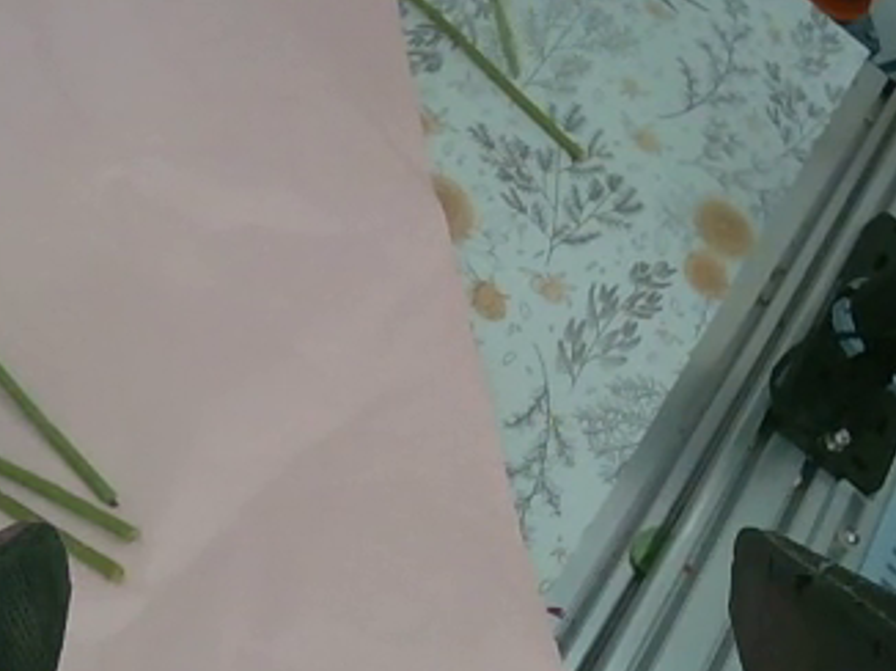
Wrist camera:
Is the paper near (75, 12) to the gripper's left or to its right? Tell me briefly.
To line up with the paper near (75, 12), the gripper must shift left.
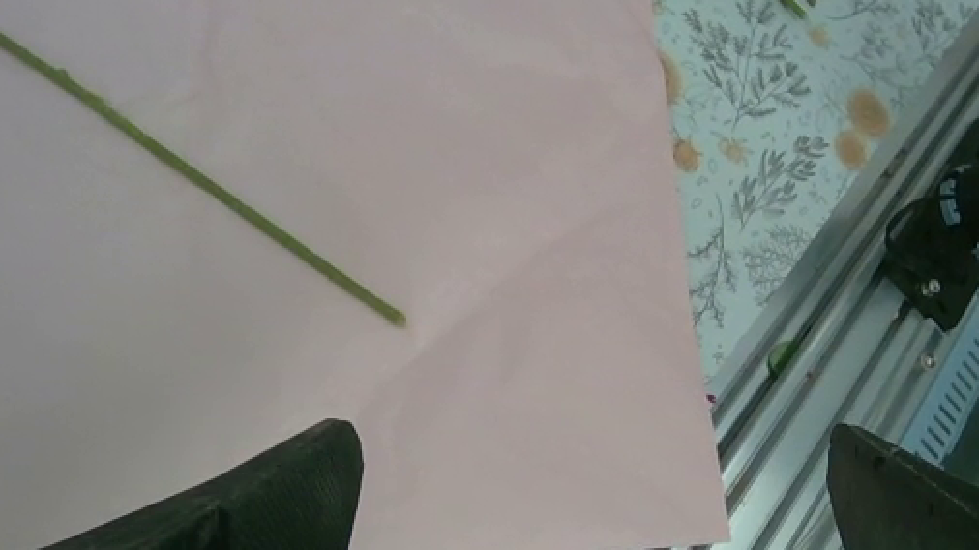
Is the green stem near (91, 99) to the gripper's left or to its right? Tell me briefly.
To line up with the green stem near (91, 99), the gripper must shift left.
